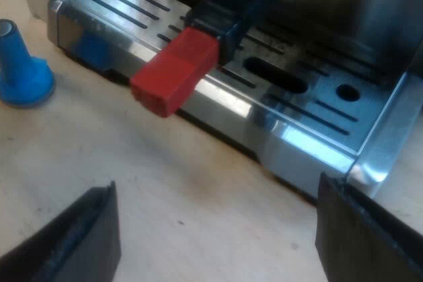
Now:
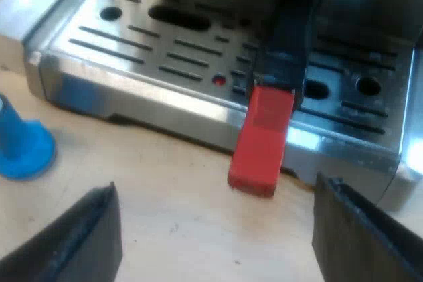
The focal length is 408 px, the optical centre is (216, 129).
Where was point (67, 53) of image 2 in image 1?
[83, 7]
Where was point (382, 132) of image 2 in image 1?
[347, 133]
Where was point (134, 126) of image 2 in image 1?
[129, 88]
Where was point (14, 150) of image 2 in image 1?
[14, 76]
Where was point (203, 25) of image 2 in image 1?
hidden
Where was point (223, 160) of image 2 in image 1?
[199, 134]
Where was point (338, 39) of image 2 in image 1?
[333, 48]
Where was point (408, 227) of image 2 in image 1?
hidden
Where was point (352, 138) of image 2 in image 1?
[315, 132]
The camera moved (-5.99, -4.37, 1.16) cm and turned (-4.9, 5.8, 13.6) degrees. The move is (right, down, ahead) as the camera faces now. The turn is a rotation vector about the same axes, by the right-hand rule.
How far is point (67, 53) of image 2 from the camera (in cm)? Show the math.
In image 1: (83, 7)
Lens distortion: small
Corrected for the turn = (83, 7) rotated by (4.9, -5.8, -13.6) degrees = (0, 5)
Shift in x = 0 - 67 = -67 px
Pixels from centre = 0 - 216 = -216 px
Depth = (focal length * move right - pixels from centre * move ahead) / shift = (408 * (-5.99) - (-216) * 1.16) / (-67) = (-2443.92 - (-250.56)) / (-67) = -2193.36 / (-67) = 32.7 cm
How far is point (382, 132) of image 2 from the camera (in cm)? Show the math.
In image 1: (347, 133)
Lens distortion: small
Corrected for the turn = (347, 133) rotated by (4.9, -5.8, -13.6) degrees = (297, 73)
Shift in x = 297 - 382 = -85 px
Pixels from centre = 297 - 216 = 81 px
Depth = (focal length * move right - pixels from centre * move ahead) / shift = (408 * (-5.99) - 81 * 1.16) / (-85) = (-2443.92 - 93.96) / (-85) = -2537.88 / (-85) = 29.9 cm
